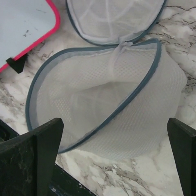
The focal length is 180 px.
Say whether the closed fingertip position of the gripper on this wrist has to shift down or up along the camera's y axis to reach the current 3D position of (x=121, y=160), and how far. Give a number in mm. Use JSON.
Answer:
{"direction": "down", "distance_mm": 87}

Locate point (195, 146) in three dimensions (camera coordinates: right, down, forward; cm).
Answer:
(5.1, 2.6, 8.7)

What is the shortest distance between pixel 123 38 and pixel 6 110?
334 mm

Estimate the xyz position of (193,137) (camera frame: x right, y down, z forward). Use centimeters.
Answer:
(5.3, 2.2, 9.1)

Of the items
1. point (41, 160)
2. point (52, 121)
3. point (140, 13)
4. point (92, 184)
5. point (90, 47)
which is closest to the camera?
point (41, 160)

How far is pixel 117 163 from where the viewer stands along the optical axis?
0.301 m

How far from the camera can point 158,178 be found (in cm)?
26.4

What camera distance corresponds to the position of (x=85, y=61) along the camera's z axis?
241 mm

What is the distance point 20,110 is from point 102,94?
224 mm

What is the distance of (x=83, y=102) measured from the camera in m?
0.290

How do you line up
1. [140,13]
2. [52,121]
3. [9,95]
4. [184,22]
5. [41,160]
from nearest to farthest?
1. [41,160]
2. [52,121]
3. [184,22]
4. [140,13]
5. [9,95]

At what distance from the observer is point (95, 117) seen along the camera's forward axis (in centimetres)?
28.9

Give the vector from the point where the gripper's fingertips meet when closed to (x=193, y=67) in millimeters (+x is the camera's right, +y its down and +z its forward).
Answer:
(107, -59, 63)

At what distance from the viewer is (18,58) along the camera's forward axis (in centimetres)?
33.9

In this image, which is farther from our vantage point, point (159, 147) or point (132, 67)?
point (159, 147)

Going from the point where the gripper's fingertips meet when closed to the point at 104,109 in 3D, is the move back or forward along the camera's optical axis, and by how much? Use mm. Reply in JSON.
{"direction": "forward", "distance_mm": 134}

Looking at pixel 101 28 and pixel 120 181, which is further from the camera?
pixel 120 181

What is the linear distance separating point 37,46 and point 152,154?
284 millimetres

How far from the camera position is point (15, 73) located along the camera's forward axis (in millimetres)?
402

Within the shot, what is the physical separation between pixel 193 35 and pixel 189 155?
6.68 inches

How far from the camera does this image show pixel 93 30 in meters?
0.281

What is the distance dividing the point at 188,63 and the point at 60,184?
13.62 inches

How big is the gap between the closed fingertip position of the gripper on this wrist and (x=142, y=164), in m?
0.163

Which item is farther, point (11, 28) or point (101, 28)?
point (11, 28)

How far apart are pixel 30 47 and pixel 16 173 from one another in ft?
0.880

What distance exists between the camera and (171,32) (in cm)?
21.9

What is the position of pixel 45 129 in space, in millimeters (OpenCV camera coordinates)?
(-34, 21, 121)
